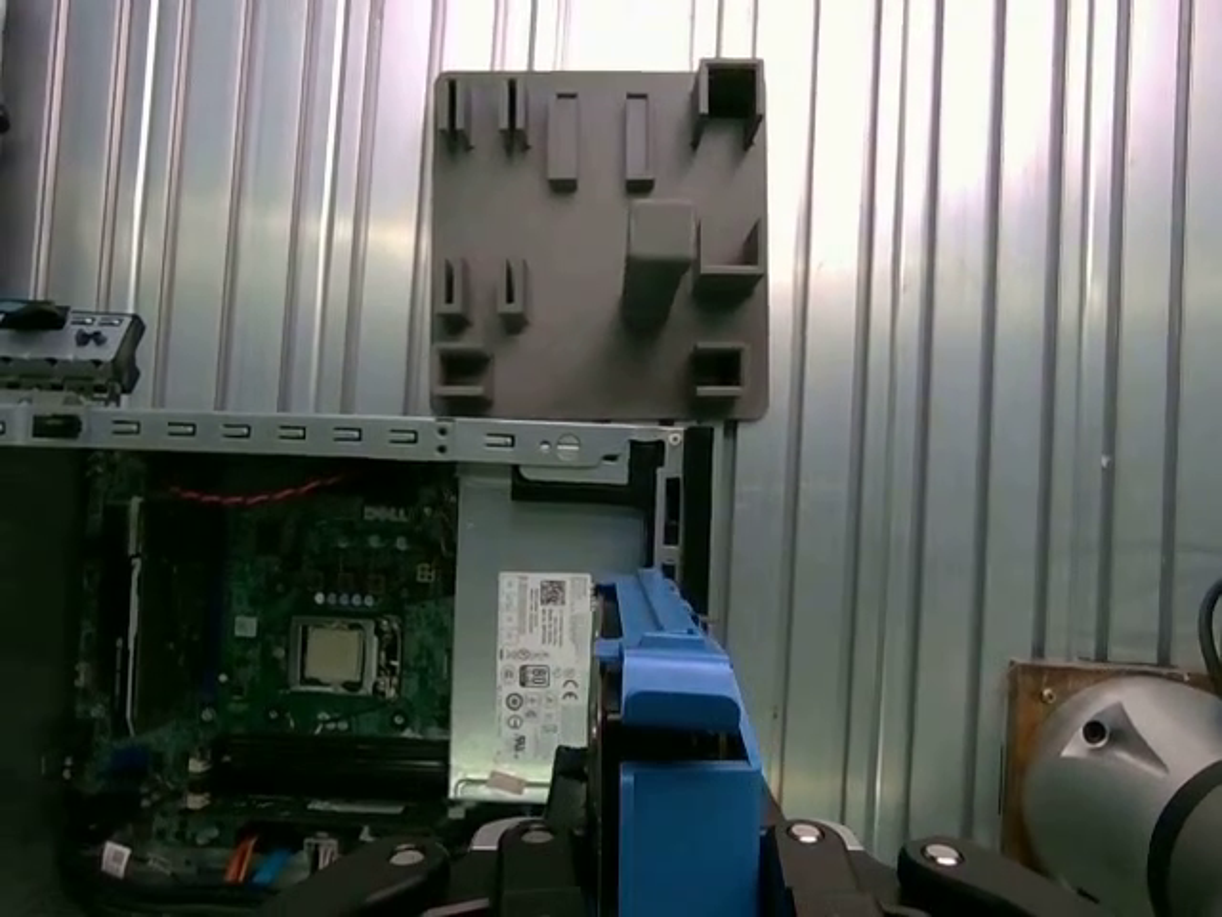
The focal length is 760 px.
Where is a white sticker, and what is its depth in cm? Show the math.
Position in the image: (545, 619)
Endpoints: (544, 574), (544, 780)
Span in pixels = 780 - 574 = 206 px
Actual span ≈ 8.4 cm
Depth = focal length · actual span / span in pixels = 760 · 8.4 / 206 = 31.0 cm
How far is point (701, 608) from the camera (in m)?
0.296
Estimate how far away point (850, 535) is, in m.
0.467
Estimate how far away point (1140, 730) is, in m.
0.406
